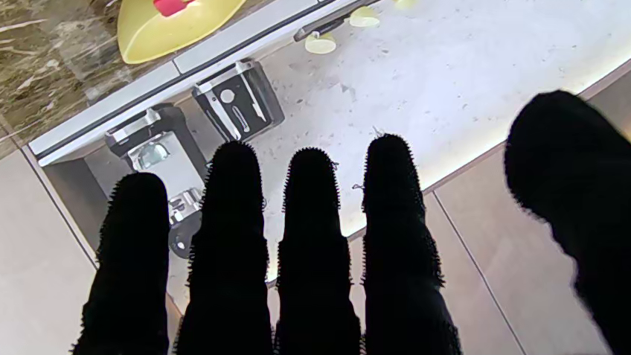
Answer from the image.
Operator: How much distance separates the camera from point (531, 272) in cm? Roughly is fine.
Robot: roughly 66 cm
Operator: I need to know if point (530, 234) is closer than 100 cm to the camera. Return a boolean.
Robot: true
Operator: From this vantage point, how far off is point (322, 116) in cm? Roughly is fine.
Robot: roughly 63 cm
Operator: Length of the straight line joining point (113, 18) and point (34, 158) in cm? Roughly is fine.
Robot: roughly 38 cm
